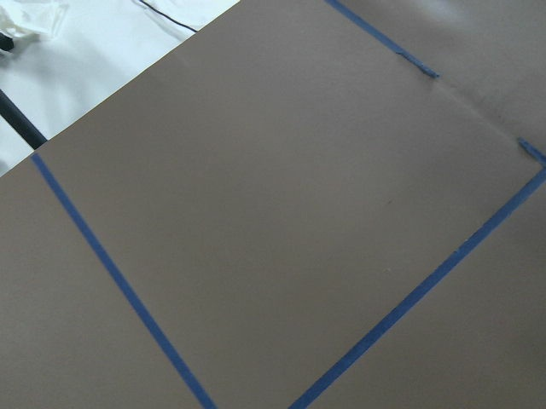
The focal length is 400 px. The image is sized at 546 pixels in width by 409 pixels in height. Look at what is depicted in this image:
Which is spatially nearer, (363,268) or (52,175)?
(363,268)

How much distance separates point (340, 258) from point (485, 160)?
178 mm

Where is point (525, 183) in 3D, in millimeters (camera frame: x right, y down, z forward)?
(246, -23, 387)

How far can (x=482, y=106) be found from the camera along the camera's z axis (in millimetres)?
420

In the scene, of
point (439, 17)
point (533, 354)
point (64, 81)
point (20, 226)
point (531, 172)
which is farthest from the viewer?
point (64, 81)

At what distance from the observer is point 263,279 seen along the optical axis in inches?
15.16

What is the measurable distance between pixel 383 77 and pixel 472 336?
0.926ft

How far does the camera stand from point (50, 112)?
596 millimetres

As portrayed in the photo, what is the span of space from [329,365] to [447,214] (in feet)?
0.598

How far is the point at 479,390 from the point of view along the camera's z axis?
0.333 metres

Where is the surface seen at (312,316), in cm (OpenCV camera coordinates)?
(3.6, 10.2, 36.8)

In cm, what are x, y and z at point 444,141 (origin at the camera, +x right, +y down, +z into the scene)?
(17.7, -6.8, 41.2)

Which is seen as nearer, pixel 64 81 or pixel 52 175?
pixel 52 175

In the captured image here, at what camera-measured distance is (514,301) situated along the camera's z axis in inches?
13.90

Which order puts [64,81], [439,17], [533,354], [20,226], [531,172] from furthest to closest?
[64,81]
[439,17]
[20,226]
[531,172]
[533,354]

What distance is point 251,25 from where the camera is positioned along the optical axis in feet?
1.616

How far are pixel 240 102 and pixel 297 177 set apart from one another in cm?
11.6

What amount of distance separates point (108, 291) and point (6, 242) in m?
0.137

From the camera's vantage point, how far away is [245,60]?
1.559 ft

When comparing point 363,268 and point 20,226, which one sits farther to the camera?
point 20,226

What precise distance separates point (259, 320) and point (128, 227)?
17.1 centimetres

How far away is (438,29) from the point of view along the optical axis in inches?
18.12

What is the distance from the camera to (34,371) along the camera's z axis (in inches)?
14.98
